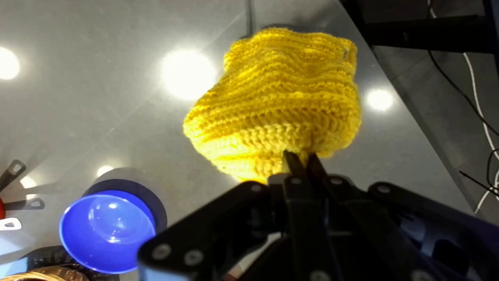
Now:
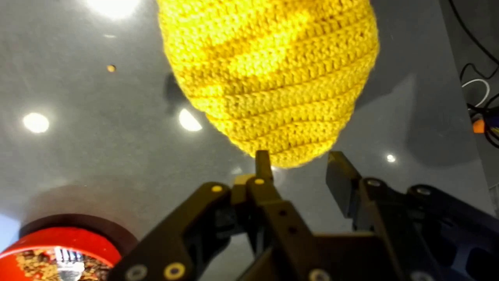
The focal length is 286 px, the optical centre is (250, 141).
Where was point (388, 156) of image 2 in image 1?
hidden
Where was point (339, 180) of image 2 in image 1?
on the gripper
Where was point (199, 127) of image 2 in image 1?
hidden
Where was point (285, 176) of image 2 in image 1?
hidden
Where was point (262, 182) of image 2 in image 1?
on the gripper
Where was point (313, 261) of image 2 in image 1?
on the gripper
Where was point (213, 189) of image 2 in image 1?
on the gripper
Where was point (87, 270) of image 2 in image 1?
out of view
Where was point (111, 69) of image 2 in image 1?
hidden
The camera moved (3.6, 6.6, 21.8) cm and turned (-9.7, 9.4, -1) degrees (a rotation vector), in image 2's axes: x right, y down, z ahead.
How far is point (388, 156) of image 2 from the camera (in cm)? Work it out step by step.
In image 1: hidden, so can't triangulate
Estimated depth ~ 33.7 cm
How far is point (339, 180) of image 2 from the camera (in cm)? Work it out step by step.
In image 1: it moves with the camera, so can't triangulate
Estimated depth ~ 15.5 cm
